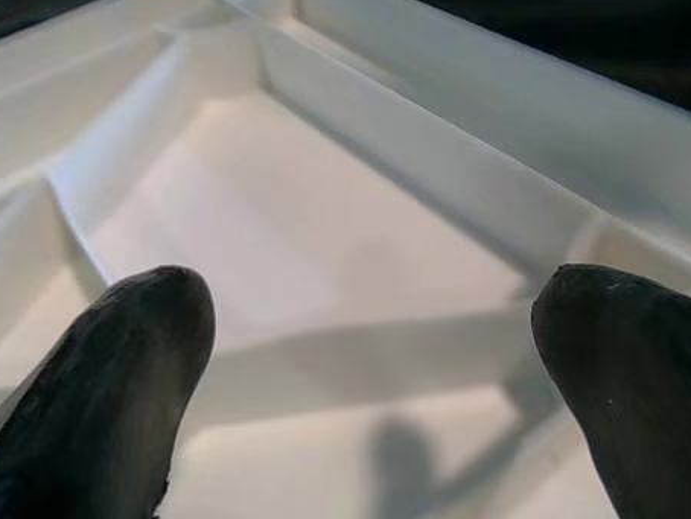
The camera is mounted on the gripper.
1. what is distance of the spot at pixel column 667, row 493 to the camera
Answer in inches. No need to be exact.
3 inches
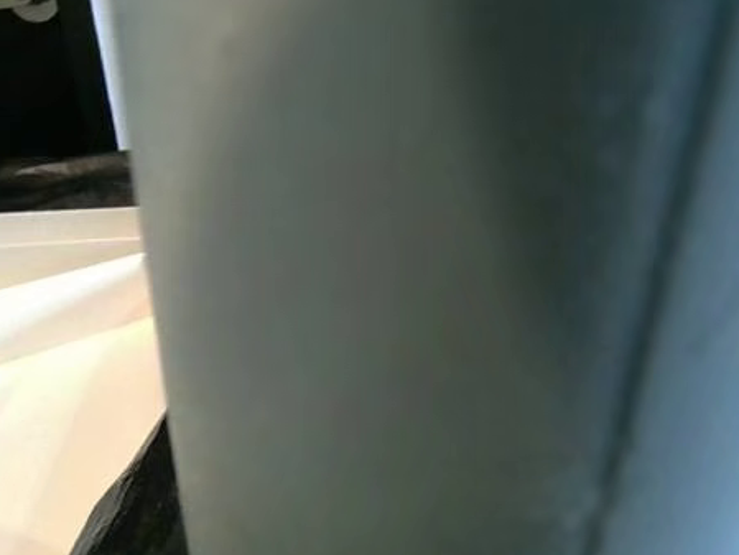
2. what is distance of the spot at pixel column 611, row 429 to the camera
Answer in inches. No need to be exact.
2 inches
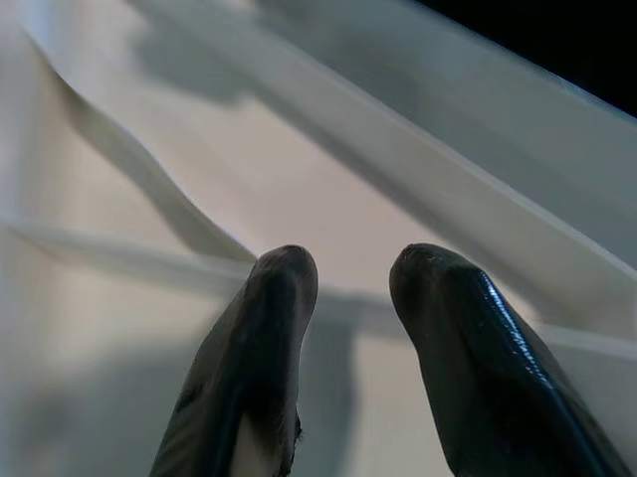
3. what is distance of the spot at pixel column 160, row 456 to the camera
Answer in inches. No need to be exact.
2 inches
